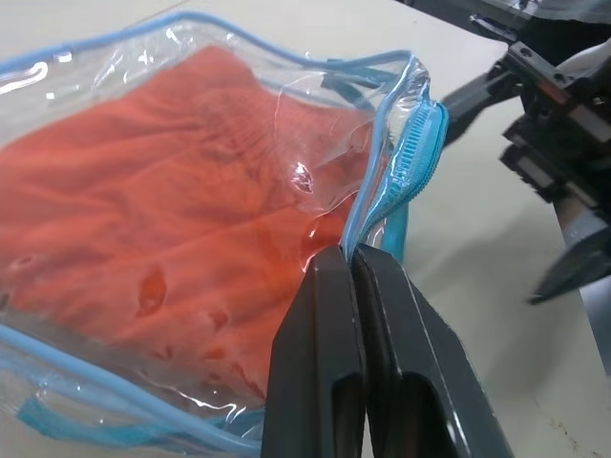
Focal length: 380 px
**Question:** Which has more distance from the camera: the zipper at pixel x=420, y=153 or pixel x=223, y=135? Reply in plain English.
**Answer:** Of pixel x=223, y=135 and the zipper at pixel x=420, y=153, the more distant from the viewpoint is pixel x=223, y=135.

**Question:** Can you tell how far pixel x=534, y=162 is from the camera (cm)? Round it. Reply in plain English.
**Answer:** Looking through the camera, pixel x=534, y=162 is about 18 centimetres away.

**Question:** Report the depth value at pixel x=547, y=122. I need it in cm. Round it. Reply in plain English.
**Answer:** Measured from the camera, pixel x=547, y=122 is 16 centimetres away.

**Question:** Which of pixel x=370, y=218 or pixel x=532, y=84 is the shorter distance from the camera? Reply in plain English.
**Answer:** Comparing pixel x=370, y=218 with pixel x=532, y=84, the nearer to the camera is pixel x=370, y=218.

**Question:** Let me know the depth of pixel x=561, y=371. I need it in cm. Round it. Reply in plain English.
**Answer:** Seen from the camera, pixel x=561, y=371 lies at a depth of 20 centimetres.

